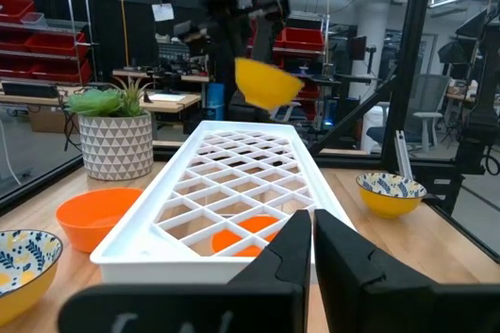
Q1. Is the gripper going to be short of the orange bowl near 89,215 even after moving 400 mm in the direction it points? (yes/no)
A1. no

Q2. The orange bowl near 89,215 sideways from the fingers: how far? Roughly is fine.
A2. 290 mm left

